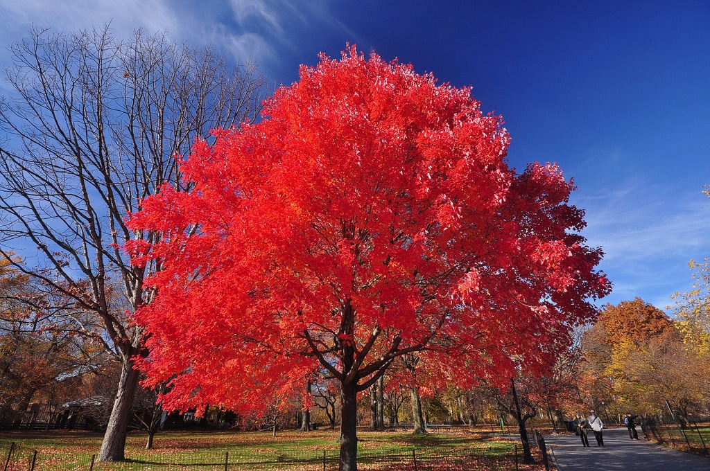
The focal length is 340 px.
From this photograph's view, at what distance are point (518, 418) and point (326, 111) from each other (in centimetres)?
1599

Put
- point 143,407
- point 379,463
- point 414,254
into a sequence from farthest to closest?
point 143,407, point 379,463, point 414,254

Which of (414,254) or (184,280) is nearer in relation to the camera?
(414,254)

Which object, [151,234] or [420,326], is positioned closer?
[420,326]

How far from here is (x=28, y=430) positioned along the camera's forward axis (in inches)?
1314

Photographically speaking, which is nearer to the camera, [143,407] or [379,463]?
[379,463]

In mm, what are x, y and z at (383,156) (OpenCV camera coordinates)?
(683, -1883, 8148)

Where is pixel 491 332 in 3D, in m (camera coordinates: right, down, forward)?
(3.64, 2.60, 9.17)

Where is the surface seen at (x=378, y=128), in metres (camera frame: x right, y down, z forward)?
(0.60, -2.68, 8.58)

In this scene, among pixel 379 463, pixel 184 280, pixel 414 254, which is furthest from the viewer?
pixel 379 463

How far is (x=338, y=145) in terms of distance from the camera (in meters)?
8.35

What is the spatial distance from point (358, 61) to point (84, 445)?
26.5 m

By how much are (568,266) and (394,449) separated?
1596 centimetres

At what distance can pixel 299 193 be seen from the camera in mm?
7723

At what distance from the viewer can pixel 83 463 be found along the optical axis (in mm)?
13156

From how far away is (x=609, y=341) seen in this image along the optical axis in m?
51.8

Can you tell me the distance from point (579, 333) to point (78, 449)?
46294mm

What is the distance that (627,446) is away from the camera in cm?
2159

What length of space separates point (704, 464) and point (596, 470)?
4244mm

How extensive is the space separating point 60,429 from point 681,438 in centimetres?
5430

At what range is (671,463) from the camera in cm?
1395

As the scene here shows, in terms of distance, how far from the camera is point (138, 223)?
920cm

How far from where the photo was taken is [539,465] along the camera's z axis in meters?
13.9
